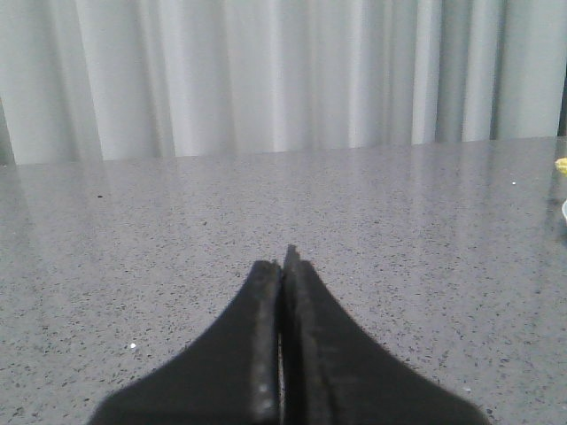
Operator: Which one's further back, the surface at (376, 306) or the surface at (90, 164)?
Robot: The surface at (90, 164), I'd say.
Operator: Which one's further back, the surface at (350, 350) or the surface at (476, 298)?
Robot: The surface at (476, 298), I'd say.
Operator: Which one's further back, the surface at (383, 112) or the surface at (423, 367)?
Robot: The surface at (383, 112), I'd say.
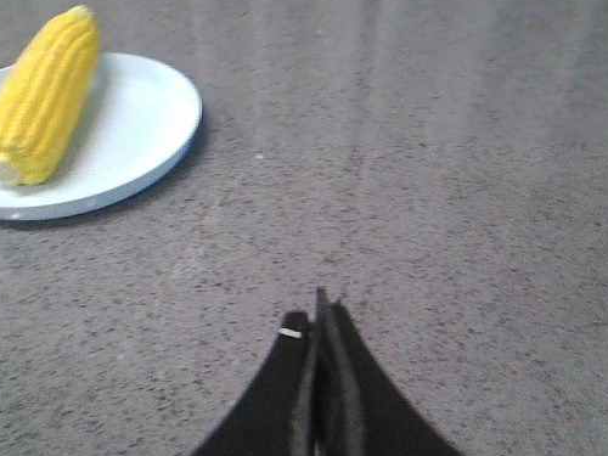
Operator: Which one's further back, the surface at (343, 128) or the surface at (432, 338)?
Robot: The surface at (343, 128), I'd say.
Operator: Which one's further back, the surface at (243, 13) or the surface at (411, 207)?
Robot: The surface at (243, 13), I'd say.
Operator: Which one's further back, the surface at (195, 442) or the surface at (282, 242)?
Robot: The surface at (282, 242), I'd say.
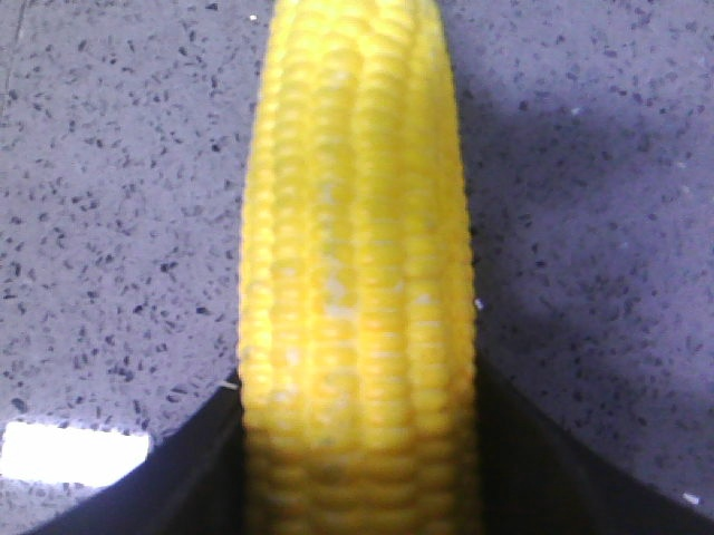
Operator: Which one's further back, the surface at (572, 464) or the surface at (261, 118)?
Robot: The surface at (261, 118), I'd say.
Operator: Which one's further back, the surface at (426, 54) or the surface at (532, 365)?
Robot: The surface at (532, 365), I'd say.
Operator: Which one's further back, the surface at (64, 54) or the surface at (339, 201)?
Robot: The surface at (64, 54), I'd say.
